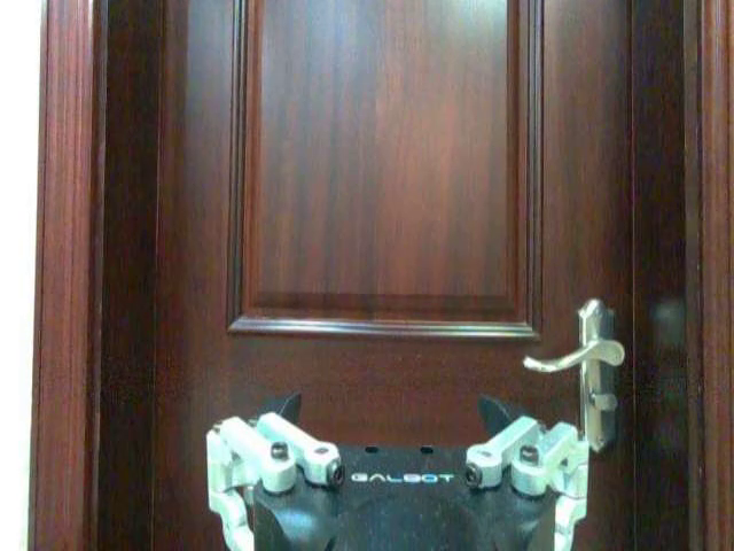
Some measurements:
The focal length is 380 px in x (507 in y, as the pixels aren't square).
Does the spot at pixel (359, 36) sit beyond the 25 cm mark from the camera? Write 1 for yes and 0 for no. 1
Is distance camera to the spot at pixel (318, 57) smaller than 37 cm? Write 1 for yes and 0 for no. 0
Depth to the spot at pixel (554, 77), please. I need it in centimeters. 51.7 cm
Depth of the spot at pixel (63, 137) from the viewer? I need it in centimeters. 46.3 cm
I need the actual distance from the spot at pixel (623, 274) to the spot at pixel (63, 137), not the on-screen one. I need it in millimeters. 738 mm
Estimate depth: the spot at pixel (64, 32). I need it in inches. 18.2 in
